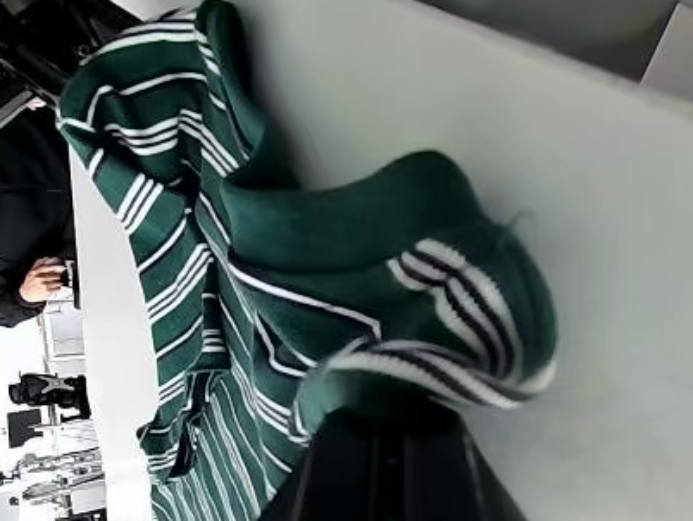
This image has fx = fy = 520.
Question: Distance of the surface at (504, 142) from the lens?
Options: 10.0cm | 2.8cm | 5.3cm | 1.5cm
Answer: 10.0cm

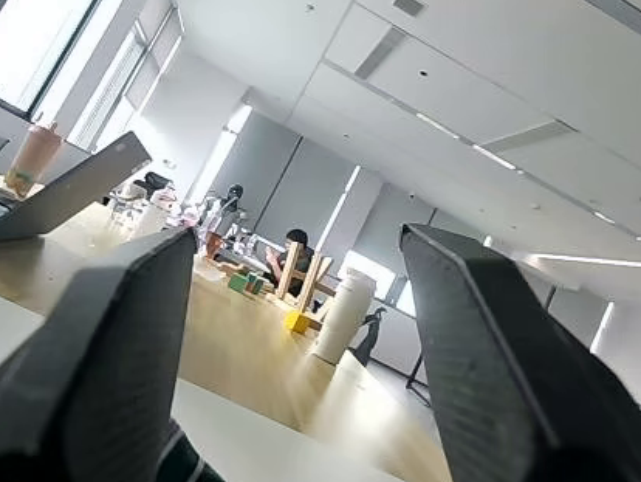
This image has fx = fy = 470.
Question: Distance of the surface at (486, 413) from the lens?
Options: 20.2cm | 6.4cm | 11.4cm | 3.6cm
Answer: 6.4cm

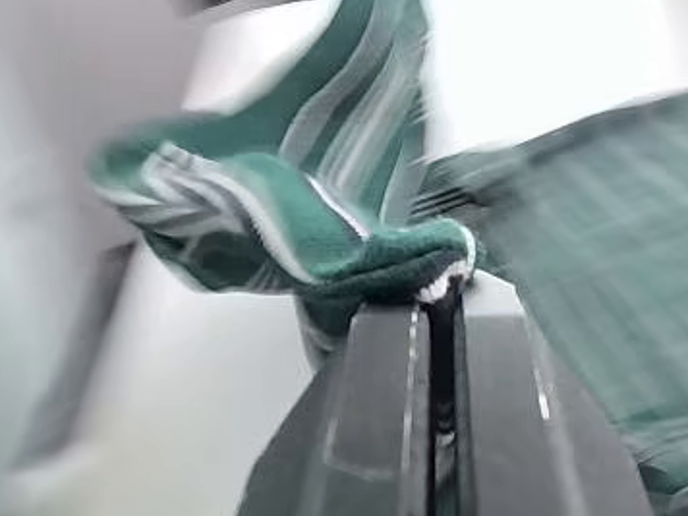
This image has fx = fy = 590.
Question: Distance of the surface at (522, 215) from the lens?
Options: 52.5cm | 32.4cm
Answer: 32.4cm

